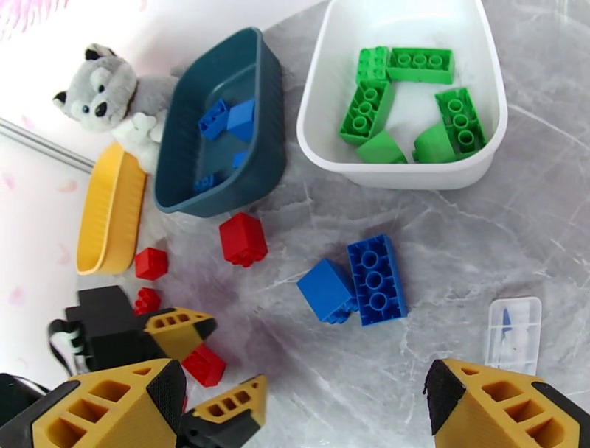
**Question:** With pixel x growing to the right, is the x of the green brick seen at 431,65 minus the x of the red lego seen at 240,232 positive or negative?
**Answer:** Positive.

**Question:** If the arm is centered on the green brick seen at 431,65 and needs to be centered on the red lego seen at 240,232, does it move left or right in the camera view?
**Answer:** Left.

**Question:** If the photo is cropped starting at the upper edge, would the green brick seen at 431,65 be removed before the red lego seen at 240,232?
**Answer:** Yes.

